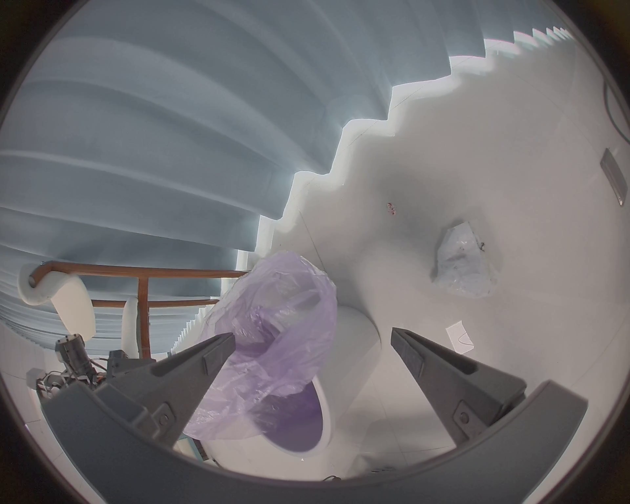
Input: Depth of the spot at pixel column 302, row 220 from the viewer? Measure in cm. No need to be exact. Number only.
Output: 52
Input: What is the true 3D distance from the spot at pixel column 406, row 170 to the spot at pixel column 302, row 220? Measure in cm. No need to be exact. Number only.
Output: 32
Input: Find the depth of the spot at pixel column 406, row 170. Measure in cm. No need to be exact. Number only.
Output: 33
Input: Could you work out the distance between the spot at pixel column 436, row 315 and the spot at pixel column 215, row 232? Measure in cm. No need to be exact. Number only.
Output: 62
